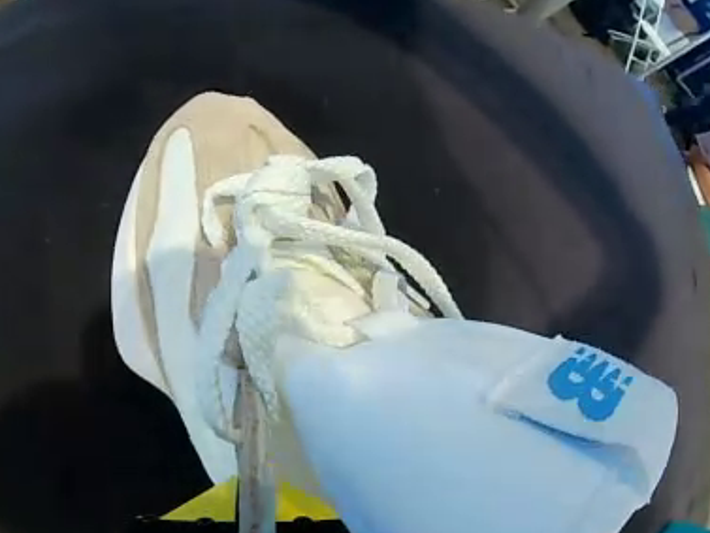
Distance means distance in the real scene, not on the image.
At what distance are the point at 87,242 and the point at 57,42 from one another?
16.1 centimetres

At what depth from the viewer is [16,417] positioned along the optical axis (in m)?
0.136

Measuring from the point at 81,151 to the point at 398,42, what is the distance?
9.45 inches

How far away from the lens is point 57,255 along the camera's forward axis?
0.163 meters

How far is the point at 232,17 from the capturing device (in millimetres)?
235

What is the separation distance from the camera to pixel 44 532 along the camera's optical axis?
0.410 ft

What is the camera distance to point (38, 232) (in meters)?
0.162

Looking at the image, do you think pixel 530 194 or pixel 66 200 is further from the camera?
pixel 530 194

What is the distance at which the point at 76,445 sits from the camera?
5.74 inches

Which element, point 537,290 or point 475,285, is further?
point 537,290

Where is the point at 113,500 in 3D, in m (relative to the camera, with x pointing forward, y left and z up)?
(0.146, 0.116, -0.116)

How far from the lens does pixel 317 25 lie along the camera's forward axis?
257mm

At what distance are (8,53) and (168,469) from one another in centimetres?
30.1

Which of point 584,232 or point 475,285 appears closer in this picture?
point 475,285

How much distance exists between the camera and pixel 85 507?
139 mm

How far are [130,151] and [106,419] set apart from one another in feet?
0.478

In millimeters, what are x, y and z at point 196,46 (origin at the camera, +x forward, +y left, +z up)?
(220, 92, 150)

